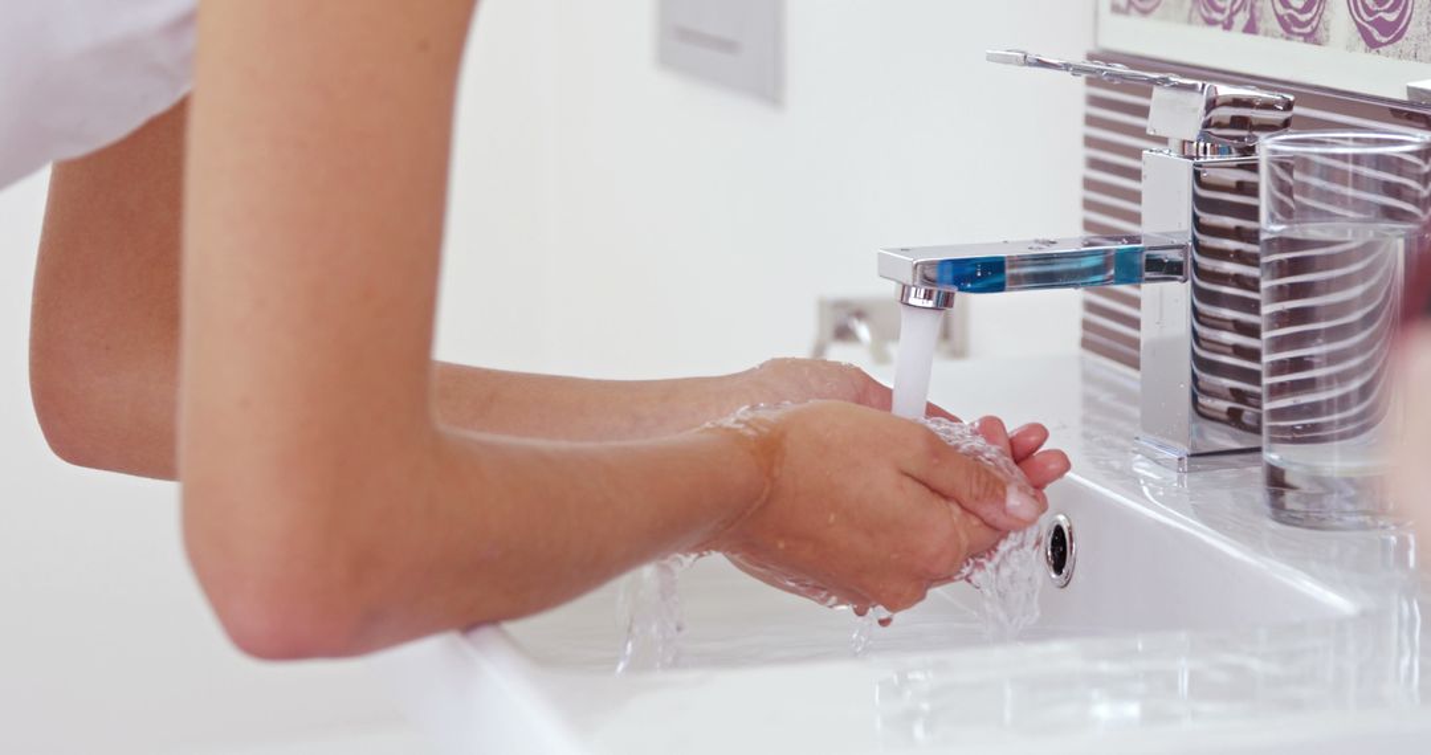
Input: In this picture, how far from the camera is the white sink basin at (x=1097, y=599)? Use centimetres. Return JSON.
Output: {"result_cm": 114.9}
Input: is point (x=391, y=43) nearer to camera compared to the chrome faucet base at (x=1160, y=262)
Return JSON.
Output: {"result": true}
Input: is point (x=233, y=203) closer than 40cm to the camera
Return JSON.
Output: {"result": false}
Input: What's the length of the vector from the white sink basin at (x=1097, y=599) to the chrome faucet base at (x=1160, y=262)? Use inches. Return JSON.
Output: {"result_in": 5.5}
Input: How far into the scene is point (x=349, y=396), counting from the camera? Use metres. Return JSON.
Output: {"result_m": 0.862}
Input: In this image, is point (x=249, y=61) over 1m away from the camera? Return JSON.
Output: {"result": false}
